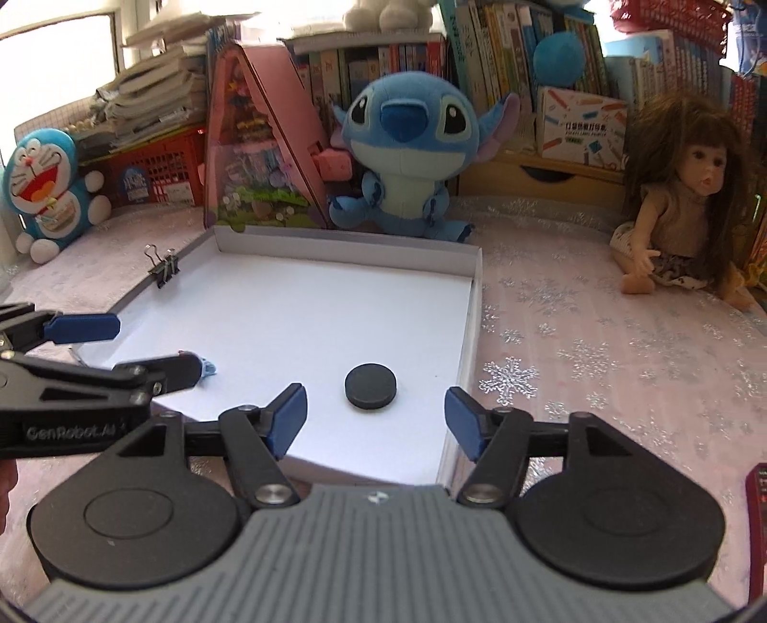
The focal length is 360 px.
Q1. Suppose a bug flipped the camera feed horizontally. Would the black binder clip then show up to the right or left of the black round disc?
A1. Right

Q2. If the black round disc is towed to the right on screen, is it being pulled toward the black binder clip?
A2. No

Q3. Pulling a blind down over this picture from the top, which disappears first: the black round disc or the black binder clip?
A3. The black binder clip

